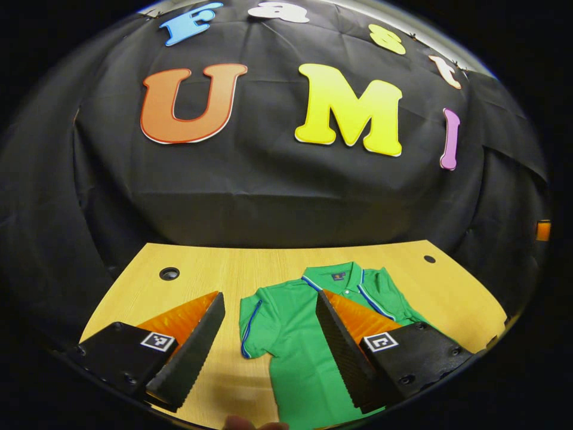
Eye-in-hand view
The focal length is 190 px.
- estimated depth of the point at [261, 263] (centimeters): 46
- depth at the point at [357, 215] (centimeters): 55
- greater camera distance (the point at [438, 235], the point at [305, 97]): point at [438, 235]
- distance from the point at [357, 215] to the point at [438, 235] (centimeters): 51
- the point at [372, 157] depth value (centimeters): 49
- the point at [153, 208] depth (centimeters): 43
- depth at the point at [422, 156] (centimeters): 49
